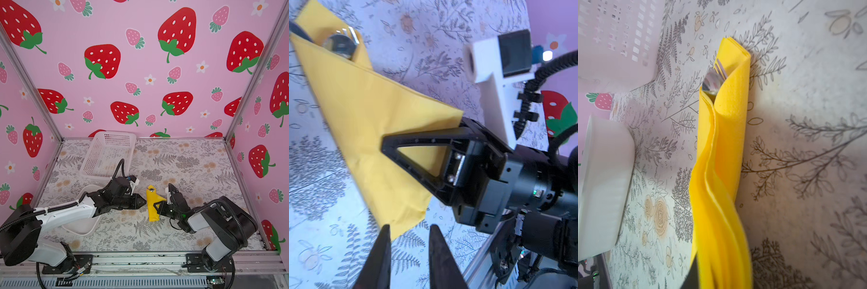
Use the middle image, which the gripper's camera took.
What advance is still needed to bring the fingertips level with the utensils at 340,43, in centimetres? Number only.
11.5
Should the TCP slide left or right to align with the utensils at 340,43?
left
